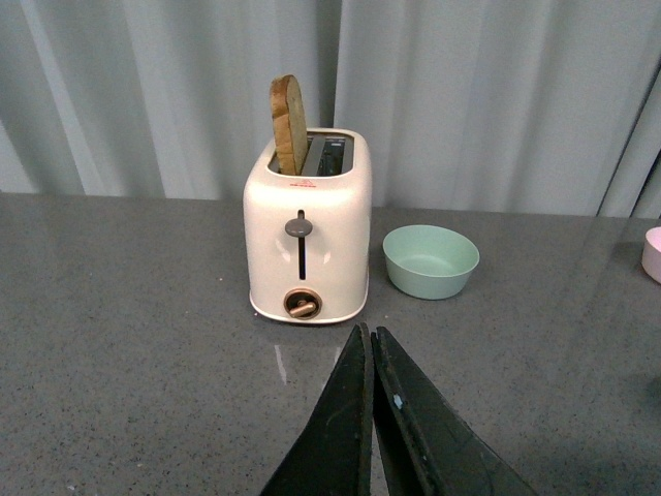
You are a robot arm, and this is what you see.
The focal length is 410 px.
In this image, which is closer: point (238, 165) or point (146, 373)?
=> point (146, 373)
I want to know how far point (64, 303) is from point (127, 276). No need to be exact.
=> 8 centimeters
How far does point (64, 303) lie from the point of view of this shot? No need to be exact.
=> 49 centimeters
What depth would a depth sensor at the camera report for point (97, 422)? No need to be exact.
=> 35 centimeters
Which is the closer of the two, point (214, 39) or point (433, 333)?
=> point (433, 333)
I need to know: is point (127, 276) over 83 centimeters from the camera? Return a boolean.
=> false
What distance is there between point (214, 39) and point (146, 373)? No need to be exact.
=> 48 centimeters
